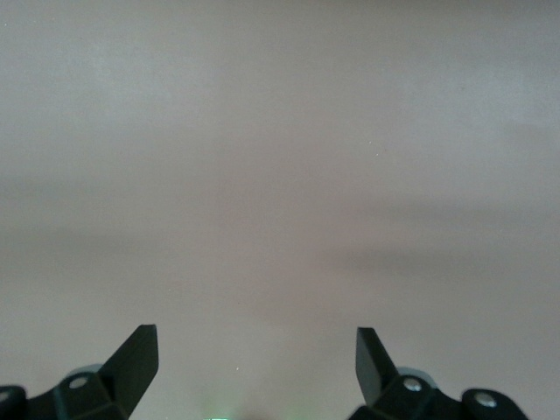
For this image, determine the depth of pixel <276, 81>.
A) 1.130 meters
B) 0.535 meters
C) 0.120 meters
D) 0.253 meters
B
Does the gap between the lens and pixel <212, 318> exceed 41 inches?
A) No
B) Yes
A
